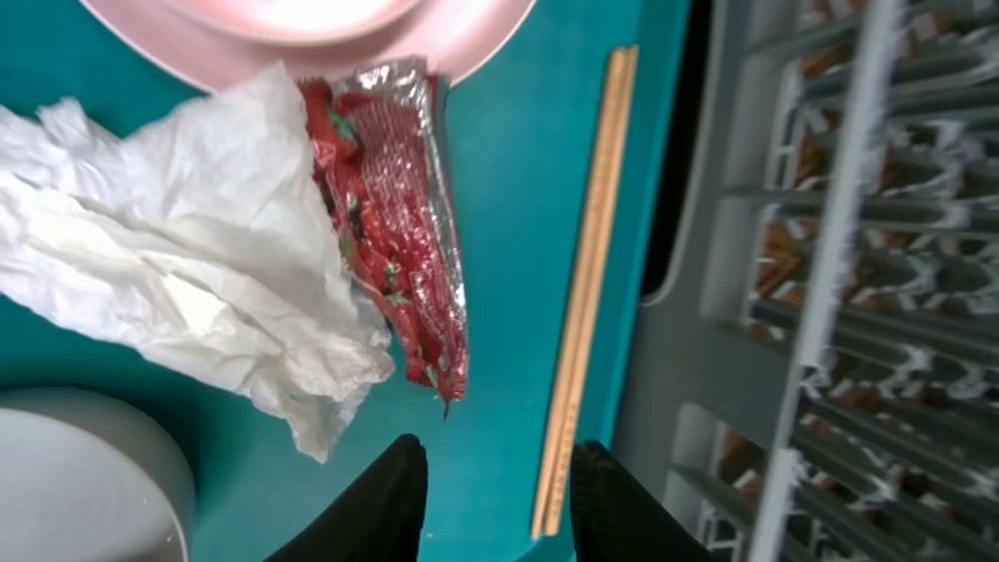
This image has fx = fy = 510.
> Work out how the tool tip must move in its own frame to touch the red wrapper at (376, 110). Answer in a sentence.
The fingertips will meet the red wrapper at (376, 110) after a gripper-frame move of 41 mm left, 50 mm up and 105 mm forward.
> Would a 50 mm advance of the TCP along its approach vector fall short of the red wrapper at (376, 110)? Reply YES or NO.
YES
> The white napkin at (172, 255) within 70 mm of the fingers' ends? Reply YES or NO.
NO
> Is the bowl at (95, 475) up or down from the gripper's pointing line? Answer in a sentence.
For pointing at the bowl at (95, 475), the required vertical shift in the gripper's frame is down.
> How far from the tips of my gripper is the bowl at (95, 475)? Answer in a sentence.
The gap from the gripper tips to the bowl at (95, 475) is around 194 mm.
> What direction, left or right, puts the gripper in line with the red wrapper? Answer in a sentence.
In this image, the red wrapper sits on the gripper's left.
